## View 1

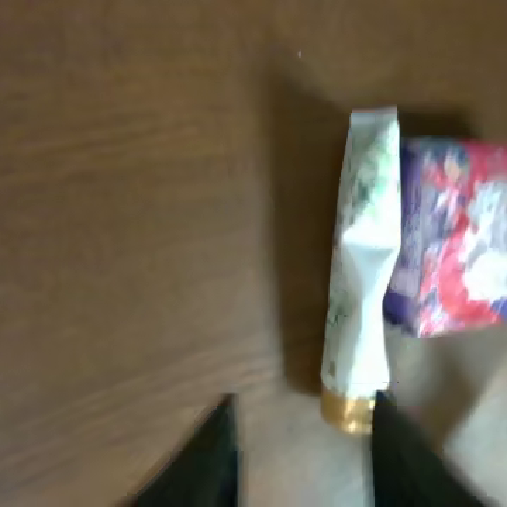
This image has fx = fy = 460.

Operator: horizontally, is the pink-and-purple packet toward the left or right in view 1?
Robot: right
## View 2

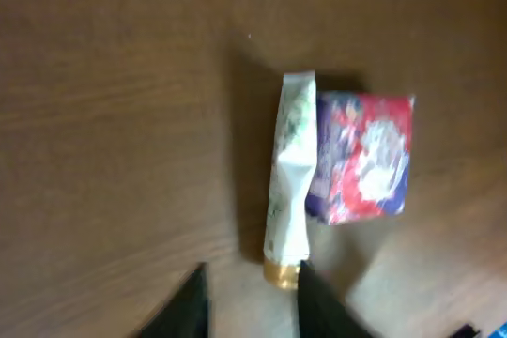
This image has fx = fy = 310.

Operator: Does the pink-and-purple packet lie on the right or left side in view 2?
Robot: right
